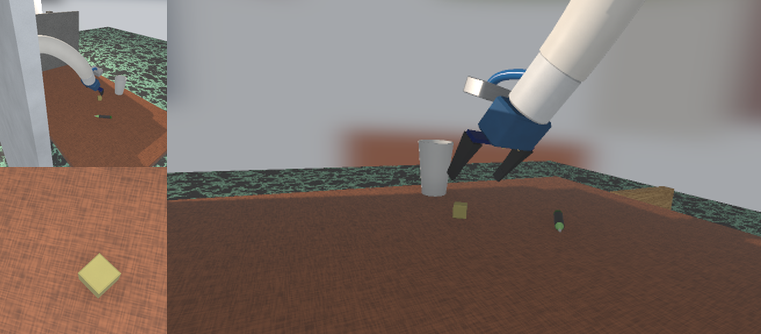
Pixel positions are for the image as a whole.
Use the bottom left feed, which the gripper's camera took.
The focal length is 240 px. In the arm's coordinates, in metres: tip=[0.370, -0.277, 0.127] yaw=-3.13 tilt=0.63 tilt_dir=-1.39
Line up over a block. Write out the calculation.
Block: at (99, 275)
Going straight down, the gripper lands at: (84, 328)
Error right in the image: about 0.010 m
Error up in the image: about 0.036 m
Image right, in the arm's axes = (cos(yaw), sin(yaw)) = (cos(-3.13), sin(-3.13)) = (-1.000, -0.012)
Image up, in the arm's axes = (-sin(yaw), cos(yaw)) = (0.012, -1.000)
Move = error right * image right + error up * image up = 0.010 * (-1.000, -0.012) + 0.036 * (0.012, -1.000) = (-0.010, -0.036) m
Target = tip + move = (0.370, -0.277) + (-0.010, -0.036) = (0.360, -0.313) m
Distance to move = sqrt((-0.010)^2 + (-0.036)^2) = 0.037 m
Lined up already (within 0.02 m)? 0.037 >= 0.02, so no
